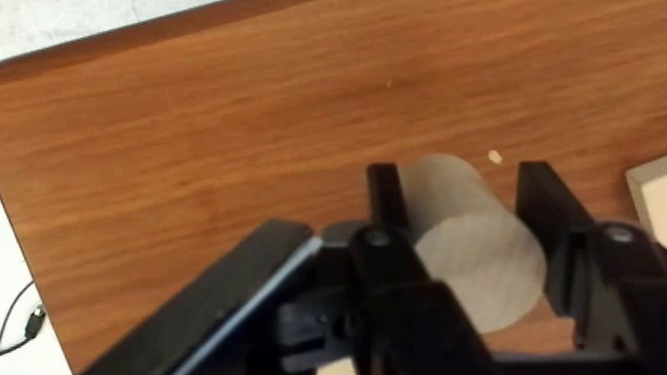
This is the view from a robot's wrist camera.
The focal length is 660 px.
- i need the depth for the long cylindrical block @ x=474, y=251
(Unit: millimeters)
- Looks like 123 millimeters.
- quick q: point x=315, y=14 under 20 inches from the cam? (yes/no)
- yes
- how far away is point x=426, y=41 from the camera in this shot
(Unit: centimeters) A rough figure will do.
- Around 23 centimeters.
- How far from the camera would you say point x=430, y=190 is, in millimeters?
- About 154 millimeters from the camera.
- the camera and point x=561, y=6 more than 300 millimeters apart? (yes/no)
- no
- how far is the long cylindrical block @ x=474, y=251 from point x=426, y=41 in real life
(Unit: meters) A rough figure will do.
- Best guess: 0.13 meters.
